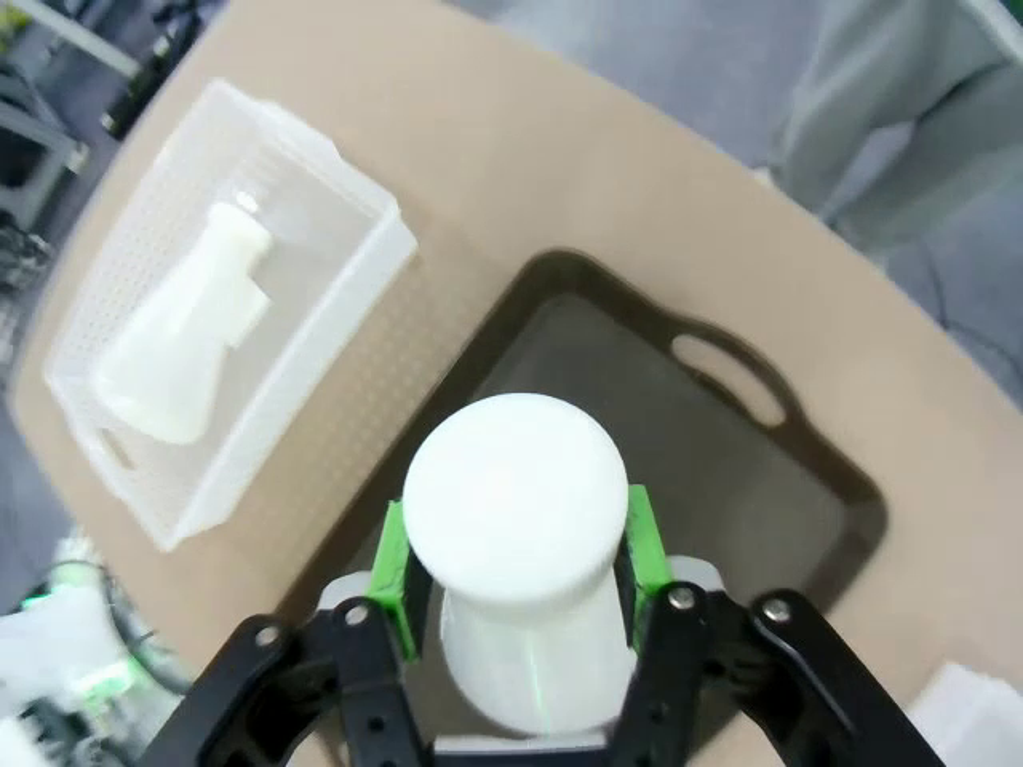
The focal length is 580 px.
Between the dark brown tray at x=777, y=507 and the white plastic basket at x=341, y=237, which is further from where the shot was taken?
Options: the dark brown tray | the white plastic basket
the white plastic basket
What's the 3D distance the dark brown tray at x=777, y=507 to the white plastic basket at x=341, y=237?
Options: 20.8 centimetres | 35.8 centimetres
35.8 centimetres
